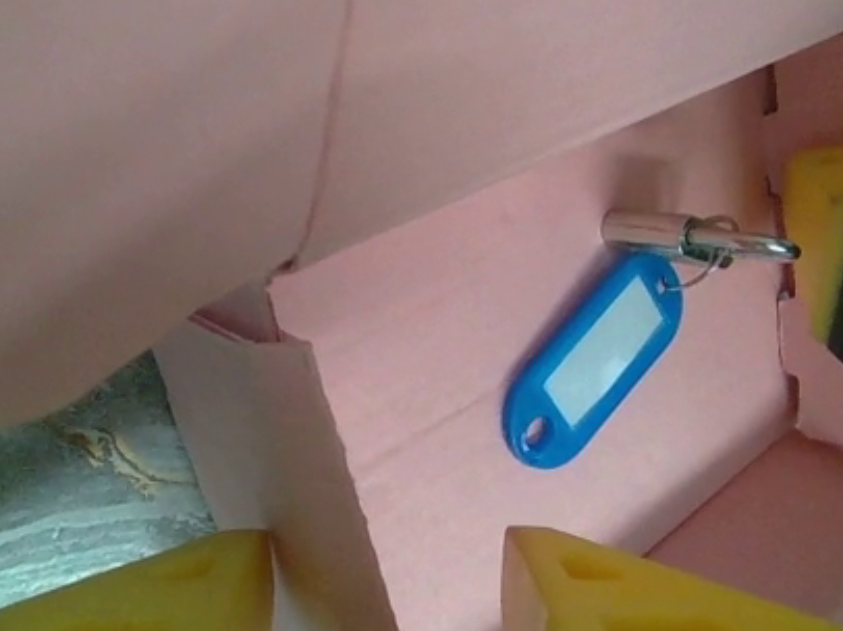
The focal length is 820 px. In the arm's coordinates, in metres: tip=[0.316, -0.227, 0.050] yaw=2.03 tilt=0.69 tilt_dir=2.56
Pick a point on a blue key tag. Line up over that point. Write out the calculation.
Blue key tag: pixel (596, 362)
Where the gripper would land: (248, 480)
Gap right in the picture ≈ 0.070 m
Gap up in the picture ≈ 0.009 m
Picture right, in the arm's axes = (cos(yaw), sin(yaw)) = (cos(2.03), sin(2.03)) = (-0.443, 0.896)
Picture up, in the arm's axes = (-sin(yaw), cos(yaw)) = (-0.896, -0.443)
Move = gap right · picture right + gap up · picture up = 0.070 · (-0.443, 0.896) + 0.009 · (-0.896, -0.443) = (-0.039, 0.059) m
Goal = tip + move = (0.316, -0.227) + (-0.039, 0.059) = (0.277, -0.168) m
Length of the move = √((-0.039)² + 0.059²) = 0.071 m
Lined up already (within 0.02 m)? 0.071 ≥ 0.02, so no
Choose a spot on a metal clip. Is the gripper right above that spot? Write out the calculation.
Metal clip: pixel (696, 237)
Where the gripper would land: (248, 480)
Gap right in the picture ≈ 0.078 m
Gap up in the picture ≈ 0.034 m
Picture right, in the arm's axes = (cos(yaw), sin(yaw)) = (cos(2.03), sin(2.03)) = (-0.443, 0.896)
Picture up, in the arm's axes = (-sin(yaw), cos(yaw)) = (-0.896, -0.443)
Move = gap right · picture right + gap up · picture up = 0.078 · (-0.443, 0.896) + 0.034 · (-0.896, -0.443) = (-0.065, 0.055) m
Goal = tip + move = (0.316, -0.227) + (-0.065, 0.055) = (0.251, -0.172) m
Length of the move = √((-0.065)² + 0.055²) = 0.085 m
Lined up (within 0.02 m)? 0.085 ≥ 0.02, so no
